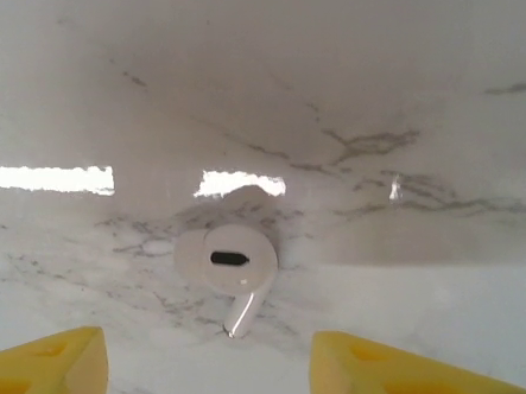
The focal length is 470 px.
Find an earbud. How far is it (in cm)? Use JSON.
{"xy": [232, 256], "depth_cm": 10.7}
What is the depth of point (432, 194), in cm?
9.6
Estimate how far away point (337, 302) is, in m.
0.113
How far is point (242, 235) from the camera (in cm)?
10.6
